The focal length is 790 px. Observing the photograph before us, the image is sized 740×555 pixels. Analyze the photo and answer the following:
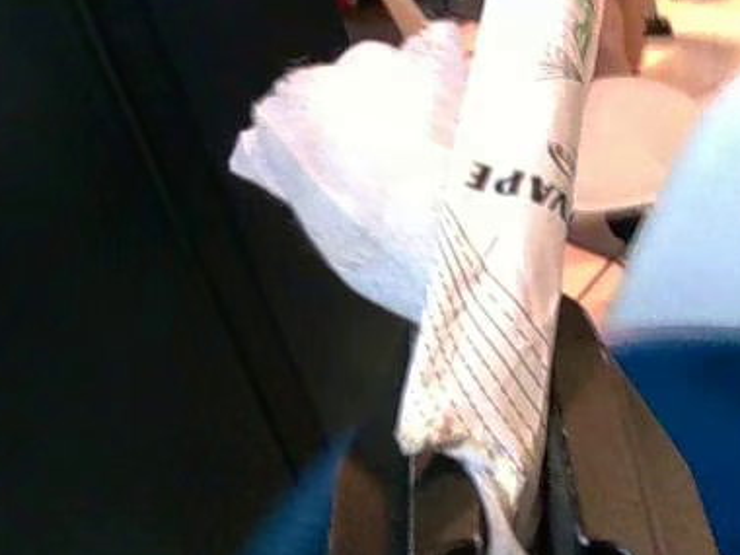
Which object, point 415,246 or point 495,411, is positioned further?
point 415,246

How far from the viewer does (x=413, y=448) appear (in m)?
0.074

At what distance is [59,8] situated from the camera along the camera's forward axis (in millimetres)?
639

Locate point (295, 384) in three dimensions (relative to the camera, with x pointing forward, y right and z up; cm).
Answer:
(88.1, -8.0, -11.4)

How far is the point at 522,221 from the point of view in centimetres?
8.1

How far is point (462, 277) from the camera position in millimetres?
80

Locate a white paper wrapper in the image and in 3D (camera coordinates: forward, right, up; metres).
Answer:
(513, 127), at (0.089, 0.016, 0.017)

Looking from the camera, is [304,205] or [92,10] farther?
[92,10]

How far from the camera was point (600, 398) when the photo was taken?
78mm

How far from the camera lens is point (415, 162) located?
12.3cm

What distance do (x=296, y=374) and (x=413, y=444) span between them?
815 mm

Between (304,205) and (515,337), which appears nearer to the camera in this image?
(515,337)

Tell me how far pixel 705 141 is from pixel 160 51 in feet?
1.641

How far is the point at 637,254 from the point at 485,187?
1.148 feet

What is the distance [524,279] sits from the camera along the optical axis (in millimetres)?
78

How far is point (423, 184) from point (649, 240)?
1.014 ft

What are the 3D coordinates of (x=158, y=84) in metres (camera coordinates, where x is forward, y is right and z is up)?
(0.702, -0.188, 0.172)

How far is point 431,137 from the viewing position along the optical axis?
12.5 cm
